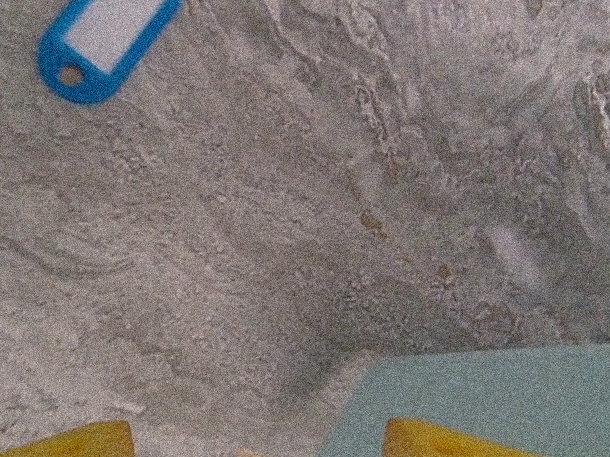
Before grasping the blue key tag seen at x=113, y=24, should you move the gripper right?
no
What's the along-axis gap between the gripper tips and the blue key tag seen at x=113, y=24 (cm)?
Only counting the approach direction, the blue key tag seen at x=113, y=24 is forward of the fingertip plane by 8.7 cm.
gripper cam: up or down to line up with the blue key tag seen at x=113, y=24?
In my own camera frame, to point at the blue key tag seen at x=113, y=24 I have to go up.
